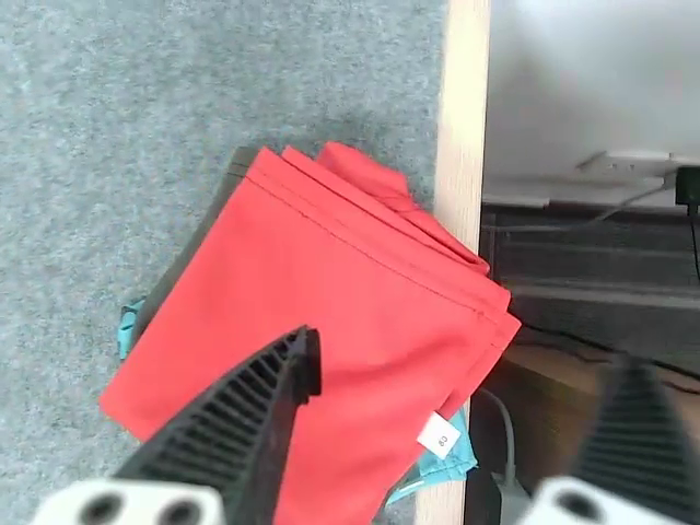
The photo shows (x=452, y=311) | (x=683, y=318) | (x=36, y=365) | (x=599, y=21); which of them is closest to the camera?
(x=452, y=311)

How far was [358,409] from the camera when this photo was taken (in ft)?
0.828

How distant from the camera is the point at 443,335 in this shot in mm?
251

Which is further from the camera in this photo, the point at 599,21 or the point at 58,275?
the point at 599,21

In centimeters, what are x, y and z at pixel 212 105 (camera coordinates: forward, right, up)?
(28.8, -7.6, 8.6)

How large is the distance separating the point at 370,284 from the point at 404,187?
55mm

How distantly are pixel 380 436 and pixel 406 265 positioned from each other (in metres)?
0.088

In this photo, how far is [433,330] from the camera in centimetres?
25.1

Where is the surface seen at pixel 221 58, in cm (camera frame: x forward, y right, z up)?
(28.6, -7.0, 11.3)

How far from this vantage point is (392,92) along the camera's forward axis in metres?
0.281

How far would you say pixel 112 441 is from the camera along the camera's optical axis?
298 millimetres

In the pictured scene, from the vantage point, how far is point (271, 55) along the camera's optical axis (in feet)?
0.933

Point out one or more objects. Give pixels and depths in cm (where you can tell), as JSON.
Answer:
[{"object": "folded red shirt", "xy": [350, 312], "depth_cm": 25.7}, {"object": "dark shirt", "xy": [207, 224]}]

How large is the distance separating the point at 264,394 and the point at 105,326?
0.754ft

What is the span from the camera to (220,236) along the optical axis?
261 mm

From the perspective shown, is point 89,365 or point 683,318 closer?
point 89,365

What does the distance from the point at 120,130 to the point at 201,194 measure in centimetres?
6.0

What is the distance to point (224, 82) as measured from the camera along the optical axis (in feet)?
0.941
